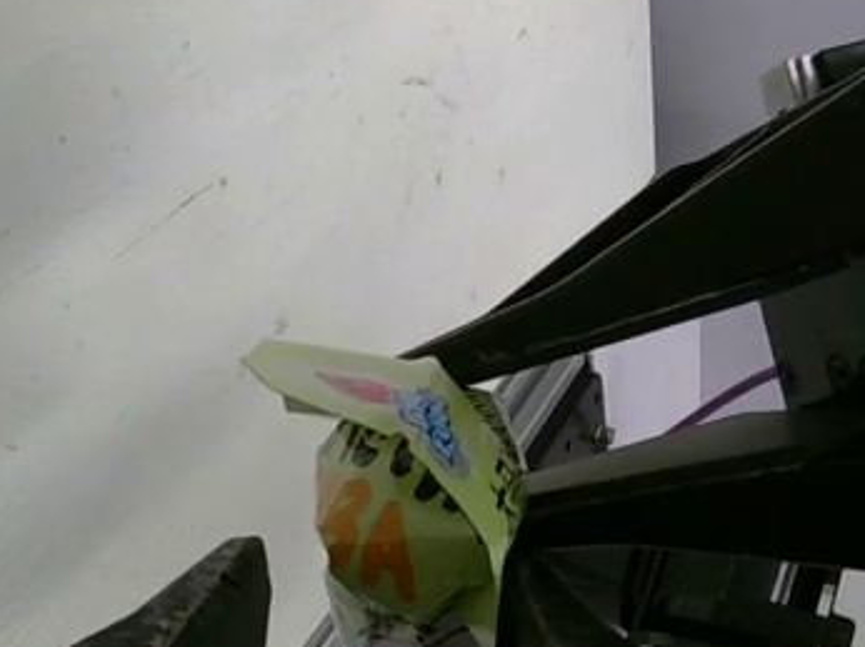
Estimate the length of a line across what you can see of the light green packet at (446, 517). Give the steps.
Real span ~ 2.8 cm
Endpoints: (329, 557), (521, 493)
Apparent span = sqrt((521 - 329)**2 + (557 - 493)**2) = 202 px
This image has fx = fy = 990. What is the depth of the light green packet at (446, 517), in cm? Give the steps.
Depth = focal length * real span / apparent span = 990 * 2.8 / 202 = 13.7 cm
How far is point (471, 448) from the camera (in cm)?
13.3
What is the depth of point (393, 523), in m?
0.13
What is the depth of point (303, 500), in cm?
31.8
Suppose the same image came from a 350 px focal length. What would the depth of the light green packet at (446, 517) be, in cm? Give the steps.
Depth = focal length * real span / apparent span = 350 * 2.8 / 202 = 4.9 cm
